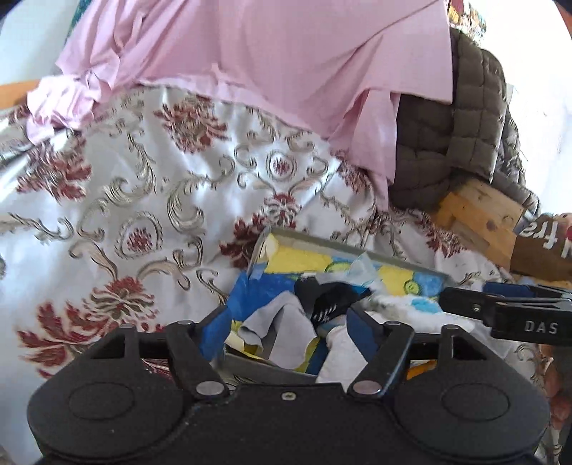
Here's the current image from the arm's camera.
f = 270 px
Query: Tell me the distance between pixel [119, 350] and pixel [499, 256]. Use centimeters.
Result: 66.8 cm
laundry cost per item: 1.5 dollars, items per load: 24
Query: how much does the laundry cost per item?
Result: 1.5 dollars
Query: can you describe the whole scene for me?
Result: a black gripper is in front of an open box holding a jumble of small cloth items in white, grey and black. the box sits against pale fabric with a dark red floral and scroll pattern. behind it there's a draped pink cloth, a dark quilted cloth and some wooden furniture parts.
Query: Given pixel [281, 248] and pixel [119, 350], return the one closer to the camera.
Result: pixel [119, 350]
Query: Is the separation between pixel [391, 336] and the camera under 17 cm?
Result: yes
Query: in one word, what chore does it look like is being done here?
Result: tidying
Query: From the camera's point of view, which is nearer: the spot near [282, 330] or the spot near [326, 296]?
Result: the spot near [282, 330]
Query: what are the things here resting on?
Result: they're on a bed or couch covered with patterned fabric.
